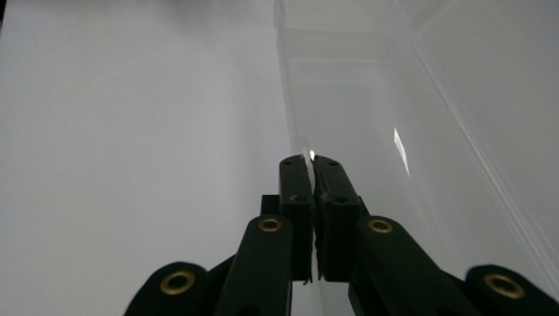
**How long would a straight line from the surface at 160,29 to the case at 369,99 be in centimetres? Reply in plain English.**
I get 18.1 centimetres.

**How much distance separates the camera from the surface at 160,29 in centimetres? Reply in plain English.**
That's 23.9 centimetres.

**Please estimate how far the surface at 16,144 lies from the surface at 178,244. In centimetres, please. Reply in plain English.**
I'd say 12.9 centimetres.

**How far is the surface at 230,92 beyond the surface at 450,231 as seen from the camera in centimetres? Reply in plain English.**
3.9 centimetres behind.

